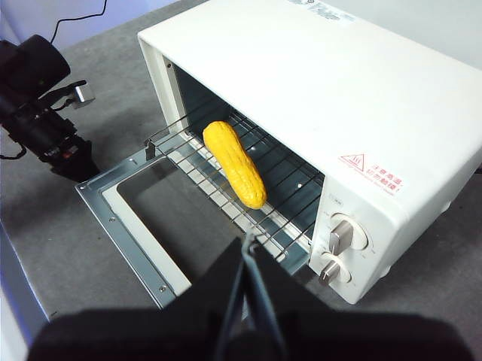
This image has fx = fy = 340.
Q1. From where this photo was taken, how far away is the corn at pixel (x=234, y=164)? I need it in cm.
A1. 39.2 centimeters.

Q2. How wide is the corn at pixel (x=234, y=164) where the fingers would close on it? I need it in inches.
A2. 1.3 inches.

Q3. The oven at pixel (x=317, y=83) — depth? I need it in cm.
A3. 33.1 centimeters.

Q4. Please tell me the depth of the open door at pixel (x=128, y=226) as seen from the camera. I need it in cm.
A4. 47.1 centimeters.

